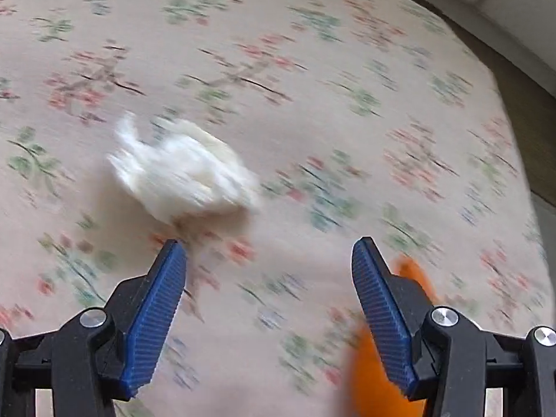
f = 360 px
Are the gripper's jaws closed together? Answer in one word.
No
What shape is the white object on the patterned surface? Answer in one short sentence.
It is an irregular, crumpled lump.
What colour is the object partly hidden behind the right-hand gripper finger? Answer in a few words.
Bright orange
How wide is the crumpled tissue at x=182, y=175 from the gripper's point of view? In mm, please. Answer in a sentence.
My estimate is 46 mm.
